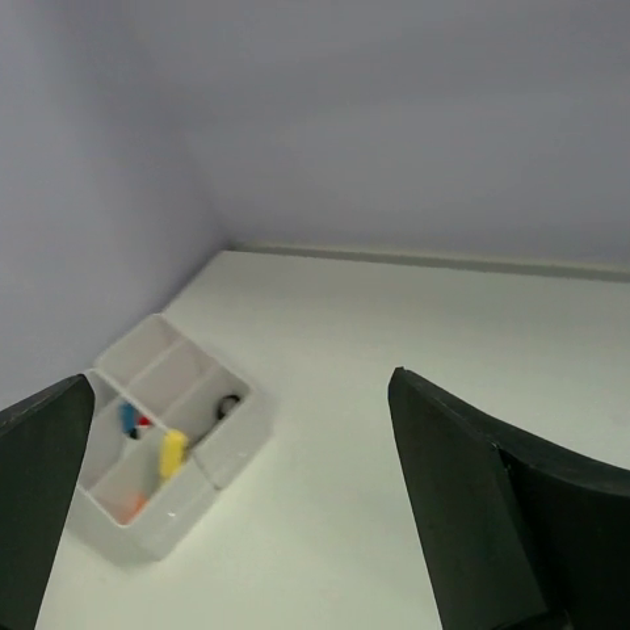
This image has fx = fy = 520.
how far till the fingertips are even with the white box seen at (213, 482)
Answer:
roughly 13.4 centimeters
How far left/right must the TCP travel to sit in line with the white box seen at (213, 482)?
Answer:
left by 4.0 centimeters
